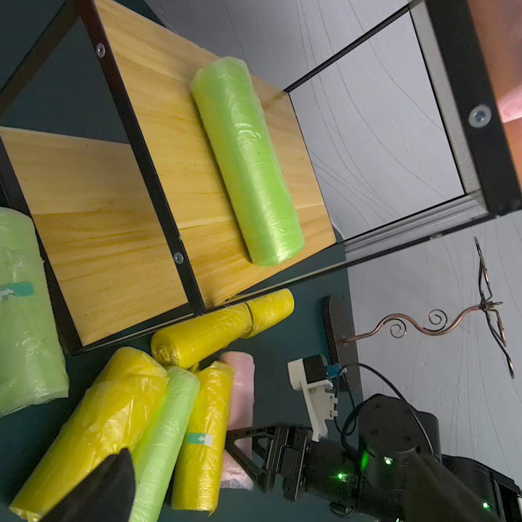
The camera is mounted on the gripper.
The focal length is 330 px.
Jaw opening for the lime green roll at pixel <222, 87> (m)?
0.044 metres
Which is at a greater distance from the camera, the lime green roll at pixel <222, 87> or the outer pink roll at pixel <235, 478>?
the outer pink roll
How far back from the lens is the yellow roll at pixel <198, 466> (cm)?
34.0 centimetres
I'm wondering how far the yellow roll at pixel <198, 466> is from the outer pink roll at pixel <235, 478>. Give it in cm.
5.6 centimetres
